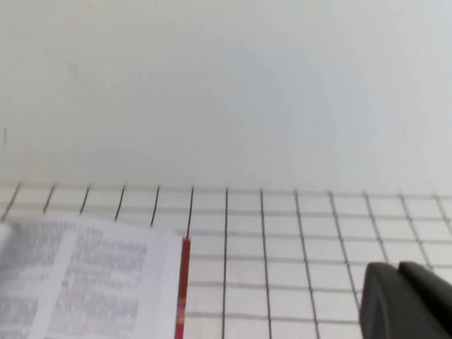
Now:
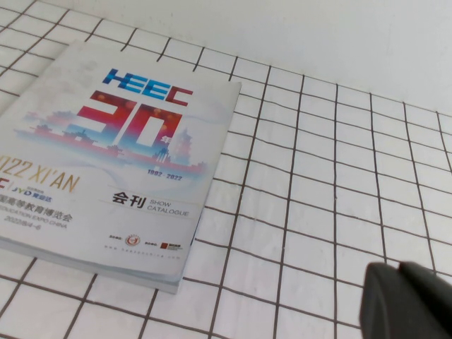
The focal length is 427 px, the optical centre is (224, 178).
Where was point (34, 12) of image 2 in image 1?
out of view
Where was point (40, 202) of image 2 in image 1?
out of view
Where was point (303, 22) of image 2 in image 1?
[251, 152]
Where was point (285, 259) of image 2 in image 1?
out of view
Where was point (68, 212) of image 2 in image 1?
out of view
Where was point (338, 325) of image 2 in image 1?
out of view
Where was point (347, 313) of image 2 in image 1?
out of view
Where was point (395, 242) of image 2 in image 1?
out of view
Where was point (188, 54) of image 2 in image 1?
[149, 203]
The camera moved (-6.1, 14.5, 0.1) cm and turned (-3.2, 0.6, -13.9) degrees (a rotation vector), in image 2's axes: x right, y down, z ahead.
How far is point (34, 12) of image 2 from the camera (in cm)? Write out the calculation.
Same point in image 1: out of view, so can't triangulate
Depth ≈ 58.4 cm
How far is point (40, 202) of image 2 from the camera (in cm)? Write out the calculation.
Same point in image 1: out of view, so can't triangulate
Depth ≈ 36.2 cm
